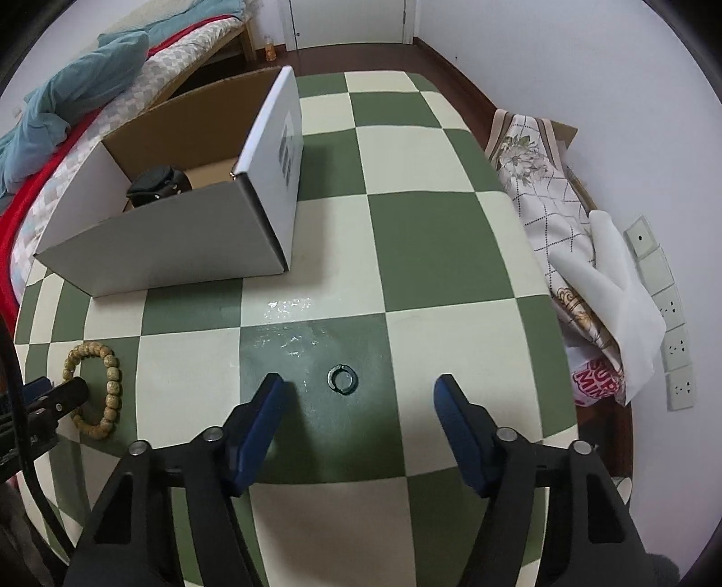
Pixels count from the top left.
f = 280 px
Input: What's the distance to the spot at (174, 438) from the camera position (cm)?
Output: It's roughly 11.4 cm from the lens.
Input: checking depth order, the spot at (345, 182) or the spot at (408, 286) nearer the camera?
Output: Should be the spot at (408, 286).
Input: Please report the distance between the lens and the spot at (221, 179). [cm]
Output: It's roughly 17.8 cm from the lens.
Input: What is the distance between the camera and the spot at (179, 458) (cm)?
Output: 6.1 cm from the camera.
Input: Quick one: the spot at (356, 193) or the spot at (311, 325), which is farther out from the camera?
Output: Farther: the spot at (356, 193)
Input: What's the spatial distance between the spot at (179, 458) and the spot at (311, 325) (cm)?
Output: My estimate is 8.9 cm.
